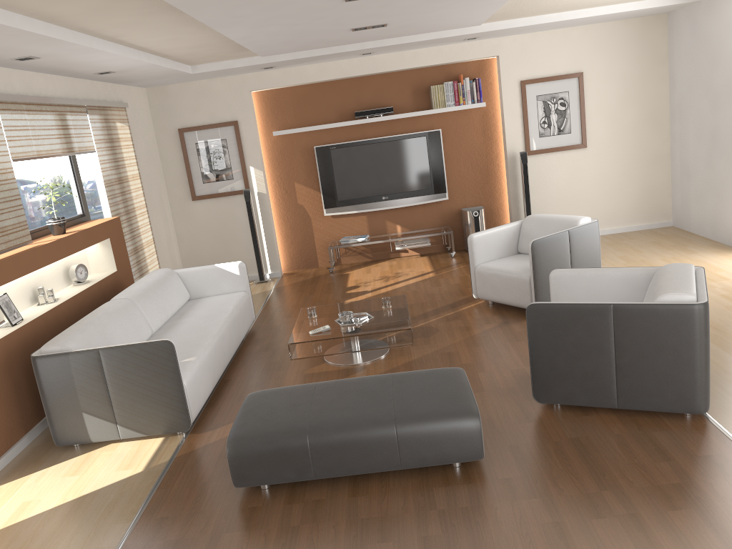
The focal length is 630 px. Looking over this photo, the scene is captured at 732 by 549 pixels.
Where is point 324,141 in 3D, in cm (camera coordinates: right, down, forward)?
(-52, -168, 797)

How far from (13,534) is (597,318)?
3211mm

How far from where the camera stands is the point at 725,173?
655 centimetres

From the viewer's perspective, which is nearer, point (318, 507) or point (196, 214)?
point (318, 507)

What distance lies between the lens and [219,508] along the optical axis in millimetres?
3164

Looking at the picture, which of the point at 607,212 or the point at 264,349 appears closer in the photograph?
the point at 264,349

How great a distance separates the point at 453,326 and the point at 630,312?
7.04 ft

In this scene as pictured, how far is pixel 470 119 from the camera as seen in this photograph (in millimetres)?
7897

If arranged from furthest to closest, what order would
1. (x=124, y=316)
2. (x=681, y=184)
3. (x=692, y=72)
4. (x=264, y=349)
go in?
(x=681, y=184) > (x=692, y=72) > (x=264, y=349) > (x=124, y=316)

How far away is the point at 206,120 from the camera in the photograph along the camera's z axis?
7.69m

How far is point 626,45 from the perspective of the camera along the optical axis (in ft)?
24.4

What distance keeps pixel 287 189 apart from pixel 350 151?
952mm

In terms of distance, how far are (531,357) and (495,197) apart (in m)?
4.77

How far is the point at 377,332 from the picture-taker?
454 cm

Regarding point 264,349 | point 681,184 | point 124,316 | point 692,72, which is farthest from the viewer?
point 681,184

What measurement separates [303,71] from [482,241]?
3.31 meters

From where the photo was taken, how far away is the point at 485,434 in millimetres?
3517

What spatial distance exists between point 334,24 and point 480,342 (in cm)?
268

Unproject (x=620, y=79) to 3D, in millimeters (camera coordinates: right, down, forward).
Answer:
(3016, -2312, 7525)

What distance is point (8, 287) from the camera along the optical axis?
4.65 m

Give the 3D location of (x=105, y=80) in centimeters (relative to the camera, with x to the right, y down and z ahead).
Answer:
(-260, -193, 632)

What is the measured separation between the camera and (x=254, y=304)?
693 cm

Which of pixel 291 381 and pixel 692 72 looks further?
pixel 692 72
